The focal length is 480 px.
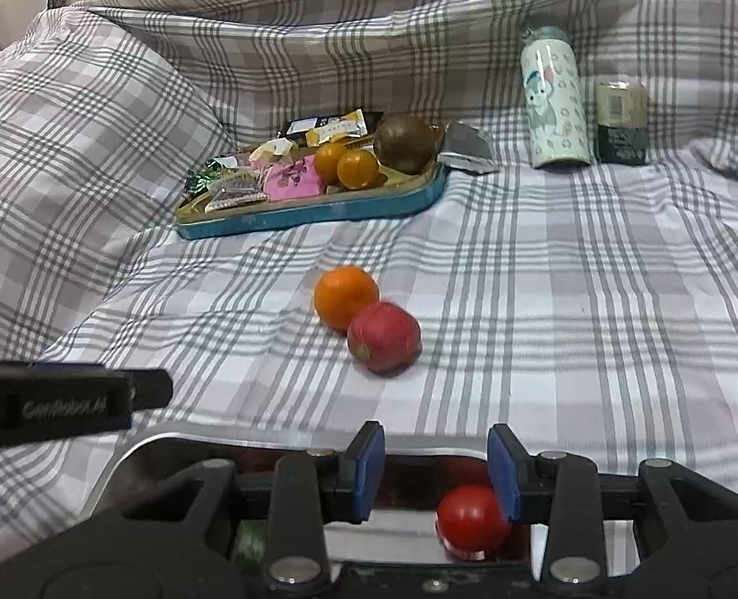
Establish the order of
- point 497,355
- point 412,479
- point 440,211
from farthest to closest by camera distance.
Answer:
point 440,211 > point 497,355 > point 412,479

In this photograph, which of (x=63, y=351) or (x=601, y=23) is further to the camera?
(x=601, y=23)

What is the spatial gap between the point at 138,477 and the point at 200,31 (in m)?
0.547

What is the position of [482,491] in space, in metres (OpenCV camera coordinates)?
(0.050, 0.087, 0.199)

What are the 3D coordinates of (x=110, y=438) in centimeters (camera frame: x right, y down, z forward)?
(-17.7, 9.0, 27.8)

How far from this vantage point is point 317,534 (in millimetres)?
66

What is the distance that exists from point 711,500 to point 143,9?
79.6 centimetres

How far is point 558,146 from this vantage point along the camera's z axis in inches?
17.28

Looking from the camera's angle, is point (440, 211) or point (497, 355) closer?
point (497, 355)

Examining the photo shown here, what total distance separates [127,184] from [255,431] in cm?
41.3

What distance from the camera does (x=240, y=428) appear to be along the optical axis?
25.5 cm

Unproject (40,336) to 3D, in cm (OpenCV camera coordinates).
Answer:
(-36.0, 3.5, 42.8)

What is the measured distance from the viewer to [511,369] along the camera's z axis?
26.3cm

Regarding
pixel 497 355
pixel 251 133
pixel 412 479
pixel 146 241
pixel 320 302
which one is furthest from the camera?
pixel 251 133

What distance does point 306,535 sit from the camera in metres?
0.065

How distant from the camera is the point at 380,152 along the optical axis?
465 millimetres

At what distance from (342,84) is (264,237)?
264 millimetres

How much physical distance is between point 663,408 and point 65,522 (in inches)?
14.31

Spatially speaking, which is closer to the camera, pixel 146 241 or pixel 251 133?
pixel 146 241

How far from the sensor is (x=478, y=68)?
1.767 ft

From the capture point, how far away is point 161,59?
585mm

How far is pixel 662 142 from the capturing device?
17.80 inches

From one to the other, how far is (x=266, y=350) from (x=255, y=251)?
0.137m
